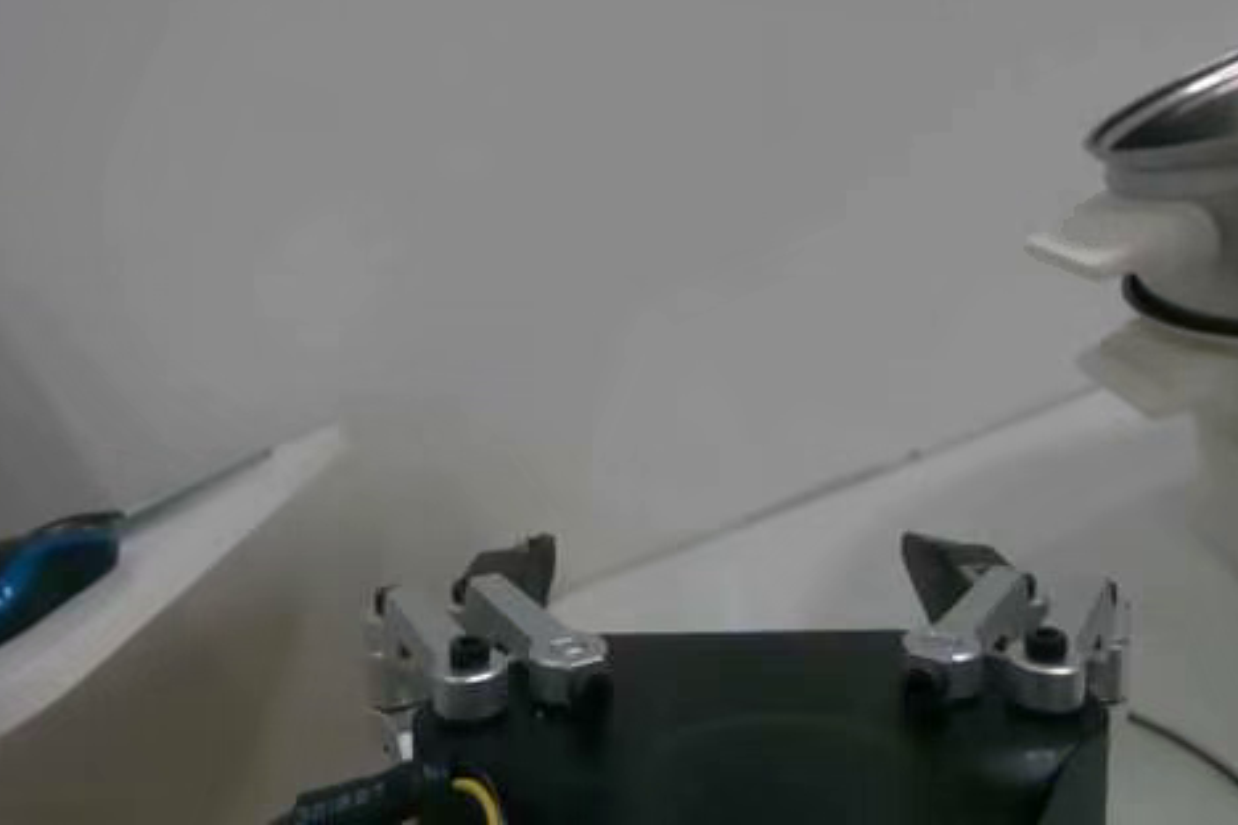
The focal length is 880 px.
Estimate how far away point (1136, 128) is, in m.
0.413
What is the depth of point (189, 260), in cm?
67.1
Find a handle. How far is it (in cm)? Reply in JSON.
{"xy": [1120, 236], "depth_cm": 32.1}
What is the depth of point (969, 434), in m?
0.678
